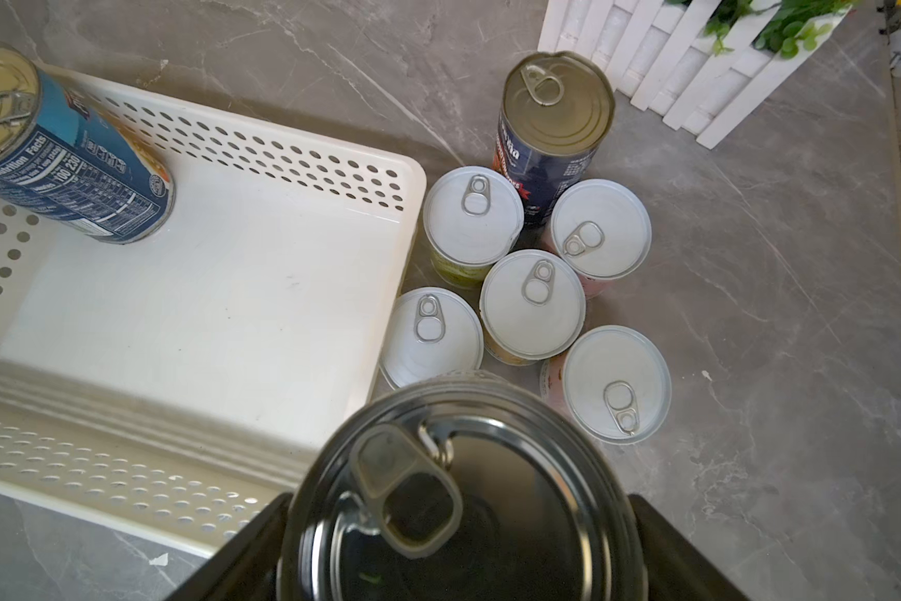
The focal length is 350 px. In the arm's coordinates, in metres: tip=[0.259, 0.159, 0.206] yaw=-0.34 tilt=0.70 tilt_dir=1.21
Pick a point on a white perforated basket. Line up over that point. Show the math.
White perforated basket: pixel (161, 368)
Going straight down, the gripper lands at: (455, 513)
Offset right in the image: about -0.247 m
Offset up in the image: about 0.051 m
Image right, in the arm's axes = (cos(yaw), sin(yaw)) = (cos(-0.34), sin(-0.34)) = (0.943, -0.333)
Image up, in the arm's axes = (-sin(yaw), cos(yaw)) = (0.333, 0.943)
Move = offset right * image right + offset up * image up = -0.247 * (0.943, -0.333) + 0.051 * (0.333, 0.943) = (-0.216, 0.130) m
Goal = tip + move = (0.259, 0.159) + (-0.216, 0.130) = (0.043, 0.289) m
Length of the move = sqrt((-0.216)^2 + 0.130^2) = 0.252 m
Lined up to begin with (within 0.02 m)? 0.252 >= 0.02, so no
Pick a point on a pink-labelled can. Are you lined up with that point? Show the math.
Pink-labelled can: pixel (596, 232)
Going straight down, the gripper lands at: (455, 513)
Offset right in the image: about 0.107 m
Offset up in the image: about 0.144 m
Image right, in the arm's axes = (cos(yaw), sin(yaw)) = (cos(-0.34), sin(-0.34)) = (0.943, -0.333)
Image up, in the arm's axes = (-sin(yaw), cos(yaw)) = (0.333, 0.943)
Move = offset right * image right + offset up * image up = 0.107 * (0.943, -0.333) + 0.144 * (0.333, 0.943) = (0.149, 0.100) m
Goal = tip + move = (0.259, 0.159) + (0.149, 0.100) = (0.408, 0.259) m
Length of the move = sqrt(0.149^2 + 0.100^2) = 0.179 m
Lined up (within 0.02 m)? 0.179 >= 0.02, so no
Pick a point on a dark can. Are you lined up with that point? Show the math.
Dark can: pixel (558, 102)
Going straight down, the gripper lands at: (455, 513)
Offset right in the image: about 0.067 m
Offset up in the image: about 0.206 m
Image right, in the arm's axes = (cos(yaw), sin(yaw)) = (cos(-0.34), sin(-0.34)) = (0.943, -0.333)
Image up, in the arm's axes = (-sin(yaw), cos(yaw)) = (0.333, 0.943)
Move = offset right * image right + offset up * image up = 0.067 * (0.943, -0.333) + 0.206 * (0.333, 0.943) = (0.132, 0.172) m
Goal = tip + move = (0.259, 0.159) + (0.132, 0.172) = (0.391, 0.331) m
Length of the move = sqrt(0.132^2 + 0.172^2) = 0.217 m
Lined up (within 0.02 m)? 0.217 >= 0.02, so no
